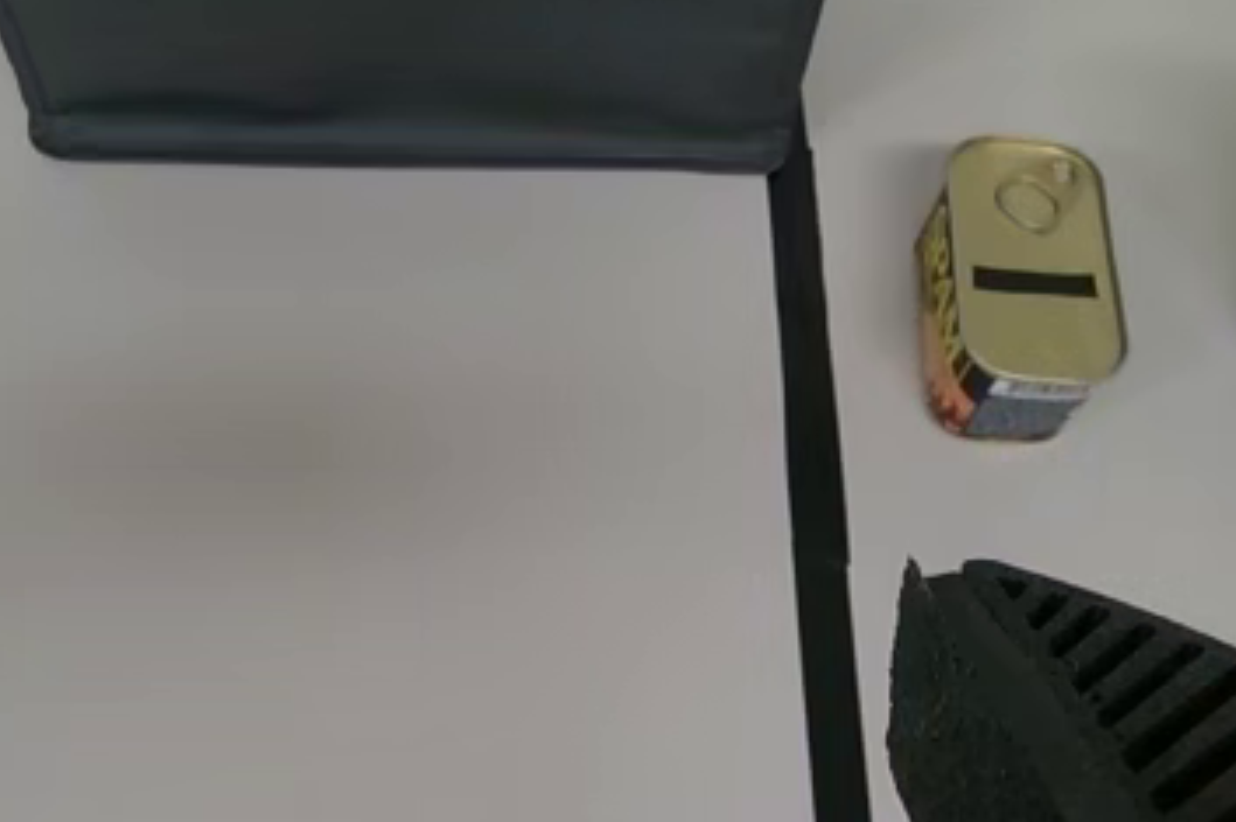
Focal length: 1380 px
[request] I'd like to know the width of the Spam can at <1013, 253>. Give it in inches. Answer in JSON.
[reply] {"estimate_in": 2.5}
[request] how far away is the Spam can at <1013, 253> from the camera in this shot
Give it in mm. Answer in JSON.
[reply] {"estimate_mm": 475}
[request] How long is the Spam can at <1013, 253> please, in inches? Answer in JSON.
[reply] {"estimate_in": 4.3}
